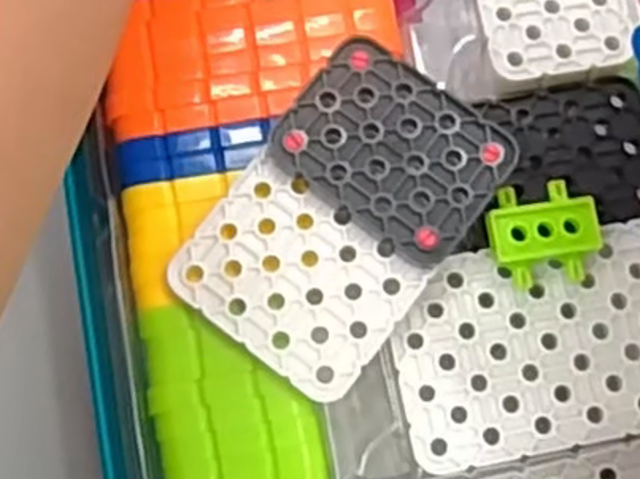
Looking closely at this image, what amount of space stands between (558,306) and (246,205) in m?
0.08

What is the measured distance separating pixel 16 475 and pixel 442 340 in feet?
0.39

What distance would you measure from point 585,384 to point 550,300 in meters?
0.02

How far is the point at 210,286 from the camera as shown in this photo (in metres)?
0.24

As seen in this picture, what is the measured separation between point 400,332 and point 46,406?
0.328 ft

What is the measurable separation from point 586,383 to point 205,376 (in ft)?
0.30

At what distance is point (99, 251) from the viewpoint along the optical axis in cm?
24.3

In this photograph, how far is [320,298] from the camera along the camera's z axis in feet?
0.78

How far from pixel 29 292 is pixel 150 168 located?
0.06m

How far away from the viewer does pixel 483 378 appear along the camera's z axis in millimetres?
245

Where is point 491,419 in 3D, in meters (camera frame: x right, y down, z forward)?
(0.041, 0.043, 0.243)

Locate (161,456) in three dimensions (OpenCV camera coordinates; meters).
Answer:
(-0.037, 0.050, 0.236)

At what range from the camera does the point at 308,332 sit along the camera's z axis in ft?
0.77

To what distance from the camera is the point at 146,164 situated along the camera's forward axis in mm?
249

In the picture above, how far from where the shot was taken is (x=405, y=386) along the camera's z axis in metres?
0.24

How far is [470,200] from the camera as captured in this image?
235mm

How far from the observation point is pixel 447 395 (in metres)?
0.24

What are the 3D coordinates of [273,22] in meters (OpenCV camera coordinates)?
(-0.012, -0.055, 0.257)
